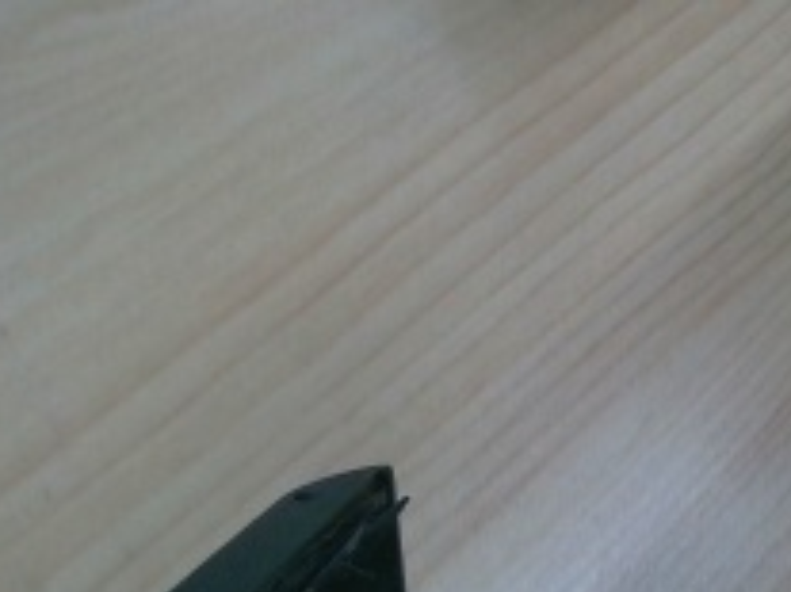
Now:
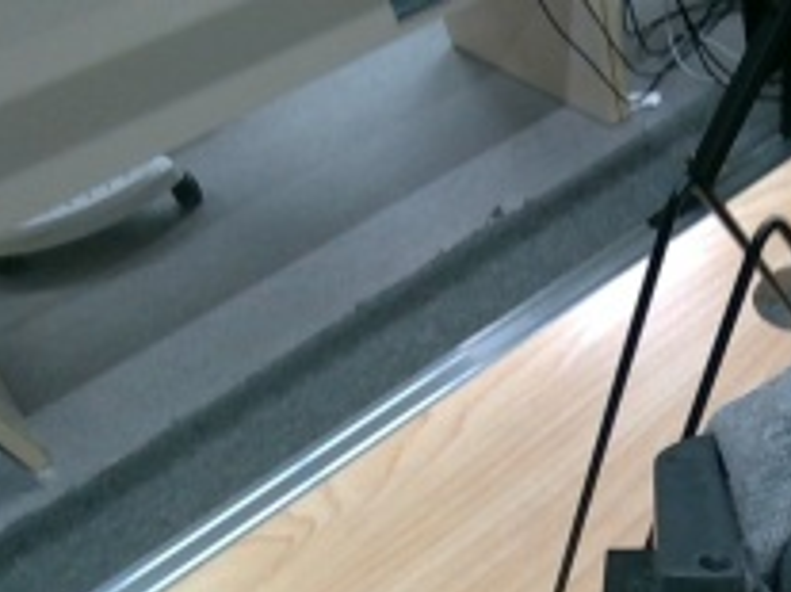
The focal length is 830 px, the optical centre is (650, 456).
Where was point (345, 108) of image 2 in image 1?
out of view
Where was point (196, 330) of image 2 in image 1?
out of view
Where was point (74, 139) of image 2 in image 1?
out of view
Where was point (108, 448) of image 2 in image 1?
out of view
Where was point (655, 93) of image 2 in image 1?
out of view
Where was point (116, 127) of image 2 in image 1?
out of view
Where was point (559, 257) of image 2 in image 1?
out of view
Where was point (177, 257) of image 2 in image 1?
out of view
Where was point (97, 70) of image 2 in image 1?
out of view
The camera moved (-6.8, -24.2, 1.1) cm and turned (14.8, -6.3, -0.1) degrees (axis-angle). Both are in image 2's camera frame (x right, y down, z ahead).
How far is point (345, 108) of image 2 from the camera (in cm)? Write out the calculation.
In image 1: out of view, so can't triangulate
Estimated depth ≈ 173.7 cm
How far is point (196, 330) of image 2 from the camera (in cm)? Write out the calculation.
In image 1: out of view, so can't triangulate
Estimated depth ≈ 136.1 cm
